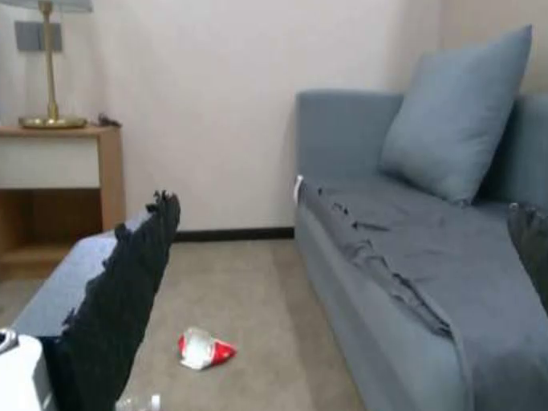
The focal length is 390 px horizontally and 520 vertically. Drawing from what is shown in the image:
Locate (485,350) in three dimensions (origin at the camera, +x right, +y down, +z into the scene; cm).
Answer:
(30.6, 15.8, 53.9)

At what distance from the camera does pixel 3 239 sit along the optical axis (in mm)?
1601

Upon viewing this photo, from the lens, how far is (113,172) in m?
1.741

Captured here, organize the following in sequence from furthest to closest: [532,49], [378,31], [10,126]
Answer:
[378,31]
[10,126]
[532,49]

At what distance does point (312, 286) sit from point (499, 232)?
688 millimetres

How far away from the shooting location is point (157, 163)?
6.347ft

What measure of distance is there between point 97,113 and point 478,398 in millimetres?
1814

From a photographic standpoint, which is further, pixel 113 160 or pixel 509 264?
pixel 113 160

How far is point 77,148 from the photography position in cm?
155.8

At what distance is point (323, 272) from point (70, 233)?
1.228 m

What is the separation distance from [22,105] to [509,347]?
6.534ft

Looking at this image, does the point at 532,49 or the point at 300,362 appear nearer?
the point at 300,362

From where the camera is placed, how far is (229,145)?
1.960 metres

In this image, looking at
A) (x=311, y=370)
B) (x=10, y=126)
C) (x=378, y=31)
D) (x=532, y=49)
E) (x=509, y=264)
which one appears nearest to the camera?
(x=509, y=264)

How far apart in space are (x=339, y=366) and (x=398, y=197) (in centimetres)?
48.4

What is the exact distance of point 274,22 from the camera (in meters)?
1.900

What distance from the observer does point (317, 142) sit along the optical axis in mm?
1844

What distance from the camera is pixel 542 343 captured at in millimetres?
554

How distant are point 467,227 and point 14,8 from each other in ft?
6.299

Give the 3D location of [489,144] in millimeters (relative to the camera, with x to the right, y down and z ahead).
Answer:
(721, -154, 1245)

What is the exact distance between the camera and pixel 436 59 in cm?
160.2

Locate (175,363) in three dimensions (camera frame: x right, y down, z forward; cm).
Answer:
(-27.5, 33.5, 113.3)

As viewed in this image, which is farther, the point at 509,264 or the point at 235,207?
the point at 235,207
